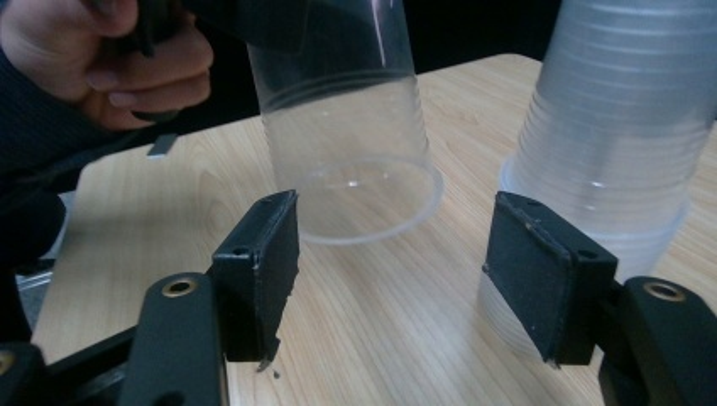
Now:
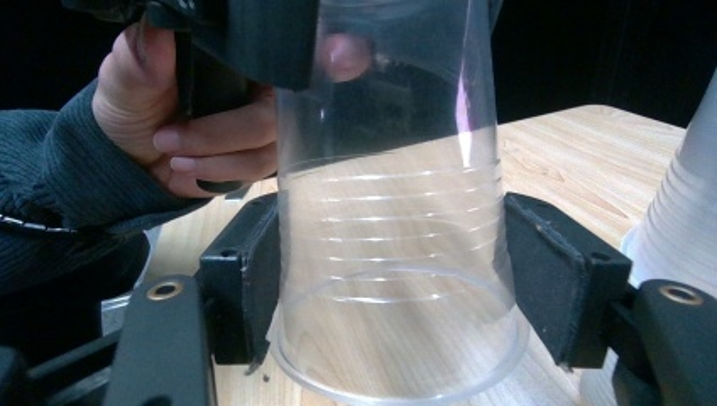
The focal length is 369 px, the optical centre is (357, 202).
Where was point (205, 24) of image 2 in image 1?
moved
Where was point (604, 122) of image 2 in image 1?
[515, 70]
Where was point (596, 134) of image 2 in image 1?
[507, 81]
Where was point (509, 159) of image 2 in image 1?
[431, 106]
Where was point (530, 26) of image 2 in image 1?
out of view
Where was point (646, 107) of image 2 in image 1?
hidden
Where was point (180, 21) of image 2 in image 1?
moved
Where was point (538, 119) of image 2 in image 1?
[458, 67]
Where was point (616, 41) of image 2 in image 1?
out of view
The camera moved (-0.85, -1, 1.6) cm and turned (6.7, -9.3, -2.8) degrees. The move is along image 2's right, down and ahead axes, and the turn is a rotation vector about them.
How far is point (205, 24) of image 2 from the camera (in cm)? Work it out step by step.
In image 1: it moved, so can't triangulate
Depth ≈ 7.0 cm
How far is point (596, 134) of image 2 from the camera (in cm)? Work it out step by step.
In image 1: (507, 81)
Lens distortion: small
Corrected for the turn = (507, 81) rotated by (-6.7, 9.3, 2.8) degrees = (581, 128)
Shift in x = 581 - 596 = -15 px
Pixels from centre = 581 - 357 = 224 px
Depth = (focal length · move right - pixels from centre · move ahead) / shift = (369 · (-0.85) - 224 · 1.6) / (-15) = (-313.65 - 358.4) / (-15) = -672.05 / (-15) = 44.8 cm
